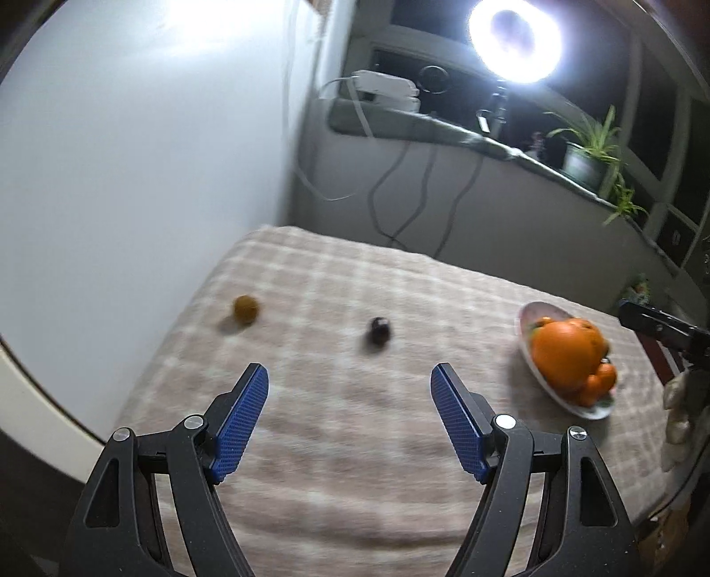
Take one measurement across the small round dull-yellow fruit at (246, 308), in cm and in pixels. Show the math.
True size ≈ 2.7 cm
Opposite edges: (246, 294), (246, 324)
Apparent size = 324 - 294 = 30 px
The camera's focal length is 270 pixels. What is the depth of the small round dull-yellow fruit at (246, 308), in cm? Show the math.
Depth = focal length · true size / apparent size = 270 · 2.7 / 30 = 24.3 cm
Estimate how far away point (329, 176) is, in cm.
58.3
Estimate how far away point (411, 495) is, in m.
0.146
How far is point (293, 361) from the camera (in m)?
0.221
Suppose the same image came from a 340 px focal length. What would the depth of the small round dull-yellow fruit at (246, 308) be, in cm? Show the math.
Depth = focal length · true size / apparent size = 340 · 2.7 / 30 = 30.6 cm
